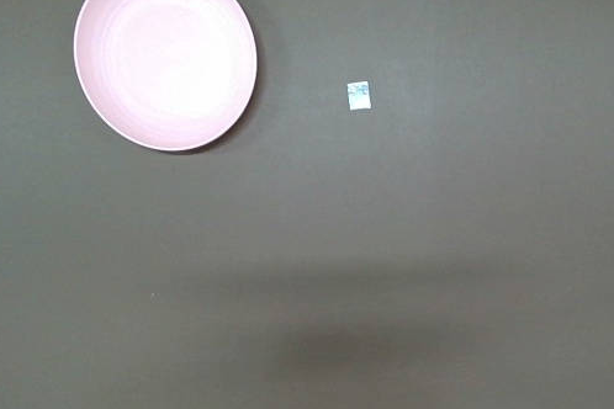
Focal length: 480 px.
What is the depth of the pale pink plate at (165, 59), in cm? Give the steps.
True size ≈ 19.8 cm
Edges: (74, 55), (255, 55)
Apparent size = 255 - 74 = 181 px
Depth = focal length * true size / apparent size = 480 * 19.8 / 181 = 52.5 cm
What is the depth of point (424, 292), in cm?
59.6
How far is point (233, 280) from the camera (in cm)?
58.9
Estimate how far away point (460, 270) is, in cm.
59.1
